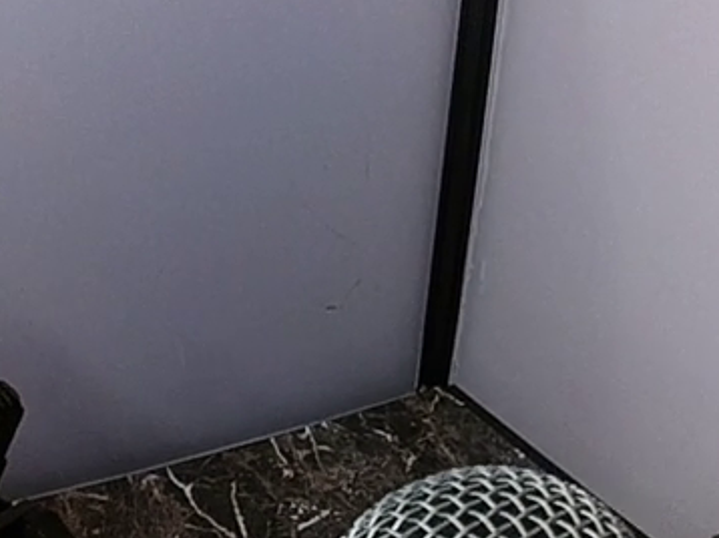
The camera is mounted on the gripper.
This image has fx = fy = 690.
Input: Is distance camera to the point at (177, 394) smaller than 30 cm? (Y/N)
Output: N
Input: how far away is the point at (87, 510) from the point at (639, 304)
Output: ~55.4 cm
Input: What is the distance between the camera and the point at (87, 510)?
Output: Around 59.3 cm.
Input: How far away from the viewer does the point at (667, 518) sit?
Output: It's about 59.5 cm away.
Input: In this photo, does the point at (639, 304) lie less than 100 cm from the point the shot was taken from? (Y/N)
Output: Y
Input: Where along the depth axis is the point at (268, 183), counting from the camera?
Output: Roughly 67.8 cm.
